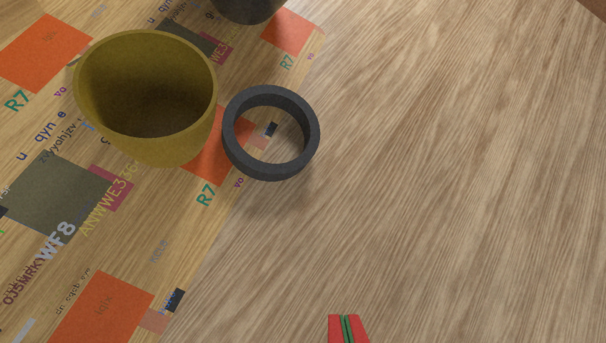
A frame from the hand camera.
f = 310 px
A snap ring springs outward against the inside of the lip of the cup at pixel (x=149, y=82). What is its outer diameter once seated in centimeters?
8.7 centimetres
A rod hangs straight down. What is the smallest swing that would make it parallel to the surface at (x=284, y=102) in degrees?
0 deg
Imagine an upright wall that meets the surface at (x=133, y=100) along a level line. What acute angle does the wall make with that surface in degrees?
13 deg
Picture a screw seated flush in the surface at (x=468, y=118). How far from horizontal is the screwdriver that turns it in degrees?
90 deg
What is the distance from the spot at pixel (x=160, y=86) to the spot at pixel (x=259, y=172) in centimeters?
12.3 centimetres
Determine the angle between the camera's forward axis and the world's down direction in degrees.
25 deg
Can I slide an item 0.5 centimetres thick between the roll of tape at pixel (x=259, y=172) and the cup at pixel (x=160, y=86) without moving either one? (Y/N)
Y
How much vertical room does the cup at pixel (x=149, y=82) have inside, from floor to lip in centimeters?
7.8 centimetres
